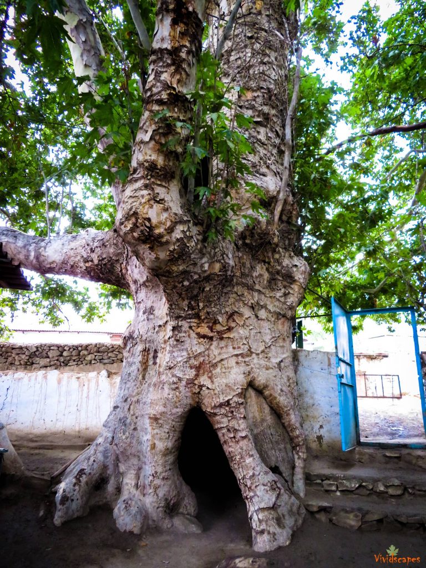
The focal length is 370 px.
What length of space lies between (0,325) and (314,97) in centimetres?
1129

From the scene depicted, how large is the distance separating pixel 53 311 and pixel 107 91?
26.5 ft

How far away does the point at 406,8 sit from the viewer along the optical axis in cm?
613

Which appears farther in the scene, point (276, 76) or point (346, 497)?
point (276, 76)

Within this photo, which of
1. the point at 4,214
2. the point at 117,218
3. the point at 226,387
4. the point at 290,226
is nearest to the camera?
the point at 117,218

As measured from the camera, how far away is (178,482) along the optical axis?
3605 millimetres

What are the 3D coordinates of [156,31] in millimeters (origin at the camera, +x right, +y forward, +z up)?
(-442, 2898, 1983)

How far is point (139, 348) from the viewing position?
3.96 m

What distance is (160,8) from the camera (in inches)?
113

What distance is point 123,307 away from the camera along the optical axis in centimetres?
900

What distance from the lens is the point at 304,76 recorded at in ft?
15.4

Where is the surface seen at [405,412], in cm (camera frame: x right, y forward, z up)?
(516, 989, -345)

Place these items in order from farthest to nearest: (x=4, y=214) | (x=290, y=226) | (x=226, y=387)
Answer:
(x=4, y=214) → (x=290, y=226) → (x=226, y=387)

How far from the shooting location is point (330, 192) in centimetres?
513

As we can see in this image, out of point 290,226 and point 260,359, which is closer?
point 260,359

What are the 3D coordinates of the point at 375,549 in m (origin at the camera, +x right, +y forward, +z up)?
(1.37, 3.12, -2.24)

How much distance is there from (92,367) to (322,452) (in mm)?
5298

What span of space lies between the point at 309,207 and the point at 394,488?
357 centimetres

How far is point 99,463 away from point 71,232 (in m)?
3.08

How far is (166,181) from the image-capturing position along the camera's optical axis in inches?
113

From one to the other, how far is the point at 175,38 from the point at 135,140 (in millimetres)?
829

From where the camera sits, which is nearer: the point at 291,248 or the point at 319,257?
the point at 291,248

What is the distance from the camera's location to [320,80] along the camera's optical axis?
555 centimetres
